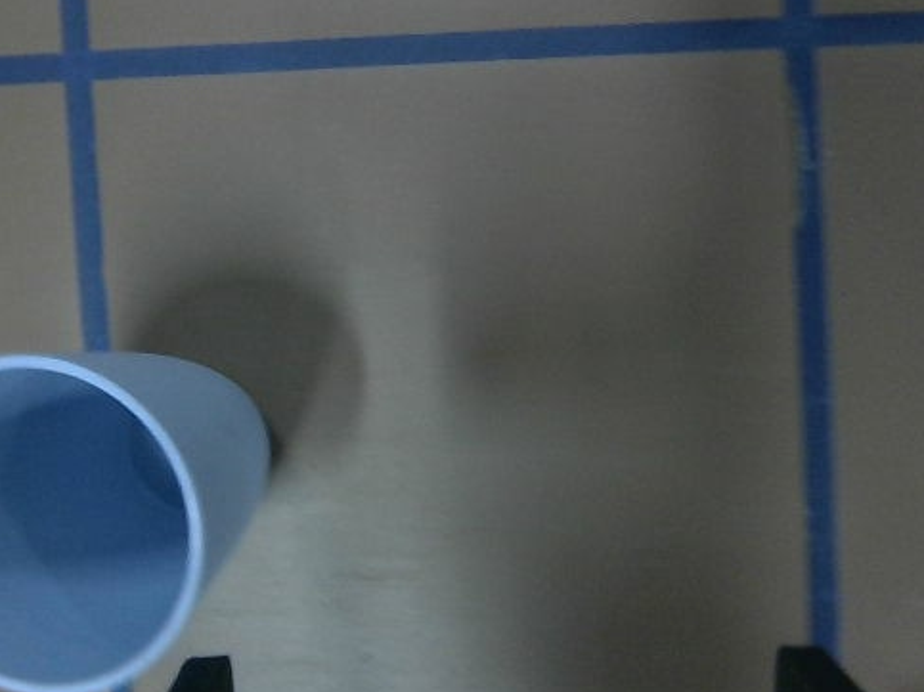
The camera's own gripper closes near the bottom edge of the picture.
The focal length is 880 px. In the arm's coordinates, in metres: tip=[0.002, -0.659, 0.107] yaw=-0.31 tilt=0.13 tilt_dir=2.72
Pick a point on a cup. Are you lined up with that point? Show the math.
Cup: pixel (6, 564)
Going straight down, the gripper lands at: (519, 496)
Offset right in the picture: about -0.137 m
Offset up in the picture: about -0.006 m
Picture right, in the arm's axes = (cos(yaw), sin(yaw)) = (cos(-0.31), sin(-0.31)) = (0.952, -0.305)
Picture up, in the arm's axes = (-sin(yaw), cos(yaw)) = (0.305, 0.952)
Move = offset right * picture right + offset up * picture up = -0.137 * (0.952, -0.305) + (-0.006) * (0.305, 0.952) = (-0.132, 0.036) m
Goal = tip + move = (0.002, -0.659) + (-0.132, 0.036) = (-0.130, -0.623) m
Distance to move = sqrt((-0.132)^2 + 0.036^2) = 0.137 m
Lined up (within 0.02 m)? 0.137 >= 0.02, so no
